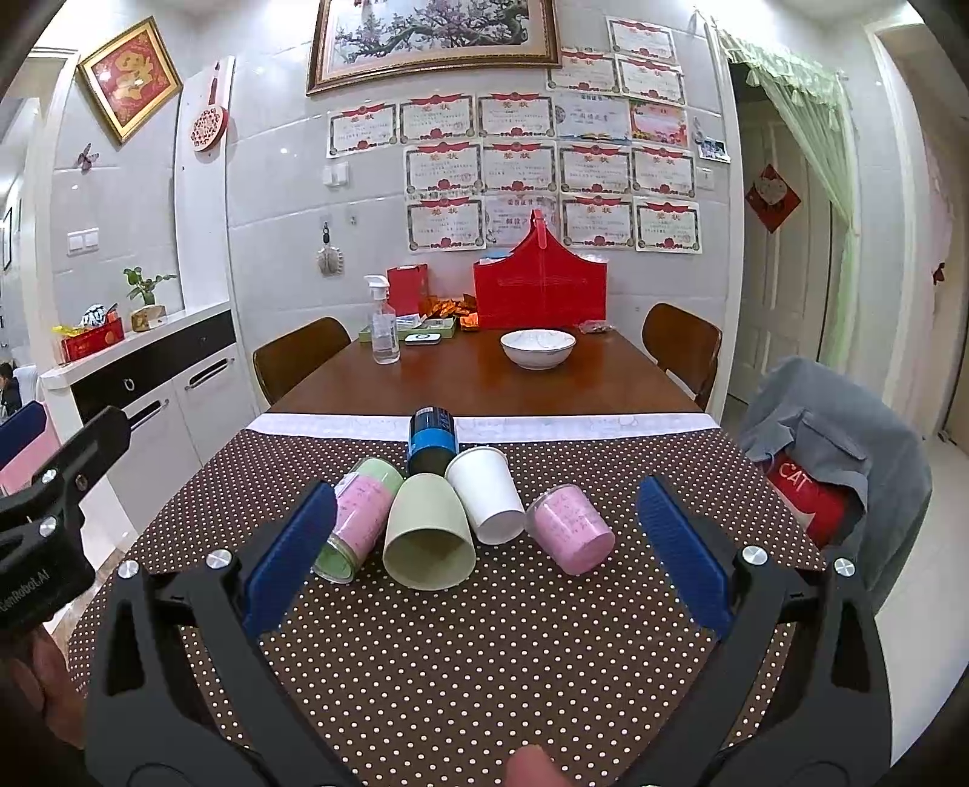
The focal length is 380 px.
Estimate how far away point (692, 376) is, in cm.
87.3
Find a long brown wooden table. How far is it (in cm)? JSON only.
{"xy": [484, 381], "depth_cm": 75.6}
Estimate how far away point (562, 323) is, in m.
1.13
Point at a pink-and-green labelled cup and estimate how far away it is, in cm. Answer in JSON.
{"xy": [358, 515], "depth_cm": 31.3}
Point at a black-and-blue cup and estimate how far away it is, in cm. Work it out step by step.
Location: (432, 438)
Endpoints: (408, 440), (457, 440)
Apparent size = 457 - 408 = 49 px
Real size: about 6.0 cm
Depth = focal length * real size / apparent size = 380 * 6.0 / 49 = 46.5 cm
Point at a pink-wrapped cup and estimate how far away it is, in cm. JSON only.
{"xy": [569, 535], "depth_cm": 29.3}
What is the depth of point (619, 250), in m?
1.24
